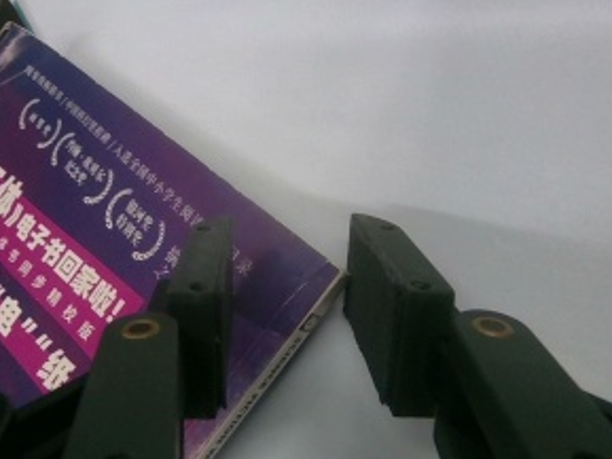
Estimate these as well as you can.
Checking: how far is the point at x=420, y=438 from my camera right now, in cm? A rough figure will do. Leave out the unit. 10
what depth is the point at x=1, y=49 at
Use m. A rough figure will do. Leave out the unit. 0.19
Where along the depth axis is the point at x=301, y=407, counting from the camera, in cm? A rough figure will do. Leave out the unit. 11
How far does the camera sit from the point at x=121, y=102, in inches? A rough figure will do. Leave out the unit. 6
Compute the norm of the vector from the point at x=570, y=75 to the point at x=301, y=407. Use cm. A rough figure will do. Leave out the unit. 10
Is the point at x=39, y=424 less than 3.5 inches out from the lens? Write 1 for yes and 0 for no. 1
